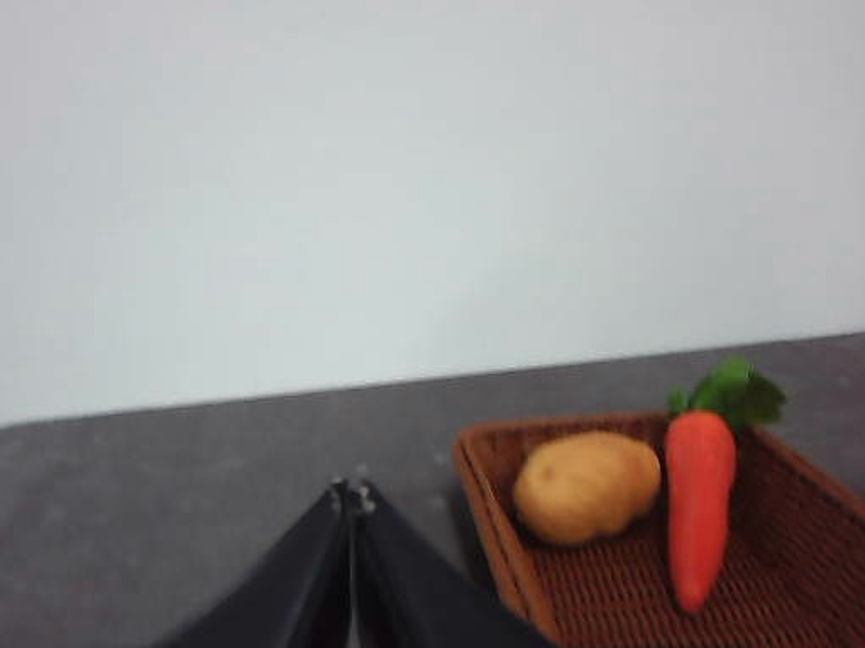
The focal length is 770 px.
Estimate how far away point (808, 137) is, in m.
0.765
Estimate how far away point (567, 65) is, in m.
0.713
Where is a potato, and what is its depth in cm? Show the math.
Pixel: (584, 484)
Edge pixels: (517, 506), (659, 466)
Size in pixels = √((659 - 517)² + (506 - 466)²) = 148 px
Actual size ≈ 8.9 cm
Distance from the camera = focal length · actual size / size in pixels = 770 · 8.9 / 148 = 46.3 cm
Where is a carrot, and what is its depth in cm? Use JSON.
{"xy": [735, 400], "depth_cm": 47.9}
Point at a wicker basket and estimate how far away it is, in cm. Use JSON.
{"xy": [796, 596], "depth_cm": 40.1}
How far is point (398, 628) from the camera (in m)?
0.085
